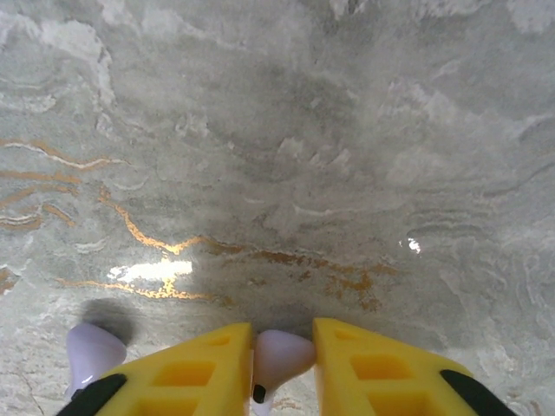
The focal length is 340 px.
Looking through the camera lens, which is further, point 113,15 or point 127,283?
point 127,283

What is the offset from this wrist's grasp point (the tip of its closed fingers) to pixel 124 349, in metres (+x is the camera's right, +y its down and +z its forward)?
(-0.045, 0.005, 0.002)

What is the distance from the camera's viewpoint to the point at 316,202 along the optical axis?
80 millimetres

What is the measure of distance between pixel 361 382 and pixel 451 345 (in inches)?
1.86

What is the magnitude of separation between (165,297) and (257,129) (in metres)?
0.052

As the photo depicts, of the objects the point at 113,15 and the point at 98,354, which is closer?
the point at 113,15

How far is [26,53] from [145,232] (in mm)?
46

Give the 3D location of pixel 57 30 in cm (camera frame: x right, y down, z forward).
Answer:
(-4.6, -3.7, 7.0)

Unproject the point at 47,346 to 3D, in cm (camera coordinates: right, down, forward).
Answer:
(-6.9, 4.1, 10.0)

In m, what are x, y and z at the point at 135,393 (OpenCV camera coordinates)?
(-0.025, 0.032, 0.058)

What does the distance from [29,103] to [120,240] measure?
37mm

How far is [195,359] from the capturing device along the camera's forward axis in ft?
0.233

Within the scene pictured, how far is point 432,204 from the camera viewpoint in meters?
0.079

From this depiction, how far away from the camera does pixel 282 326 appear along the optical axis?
0.093 metres

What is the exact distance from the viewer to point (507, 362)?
0.310ft

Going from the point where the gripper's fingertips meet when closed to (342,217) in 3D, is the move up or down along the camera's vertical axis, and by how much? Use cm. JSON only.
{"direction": "up", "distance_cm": 3.3}

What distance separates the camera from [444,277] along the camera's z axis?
8.6cm

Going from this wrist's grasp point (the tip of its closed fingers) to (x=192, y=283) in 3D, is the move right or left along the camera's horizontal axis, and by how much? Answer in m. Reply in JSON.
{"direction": "left", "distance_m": 0.024}

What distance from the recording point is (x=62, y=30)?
2.74 inches

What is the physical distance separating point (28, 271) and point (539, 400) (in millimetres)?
150

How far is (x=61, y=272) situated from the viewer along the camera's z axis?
9.0cm

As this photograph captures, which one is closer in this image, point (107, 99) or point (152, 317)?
point (107, 99)

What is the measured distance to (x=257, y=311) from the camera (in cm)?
9.2

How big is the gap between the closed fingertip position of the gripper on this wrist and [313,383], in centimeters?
2.0

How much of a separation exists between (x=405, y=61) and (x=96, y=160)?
7.2cm
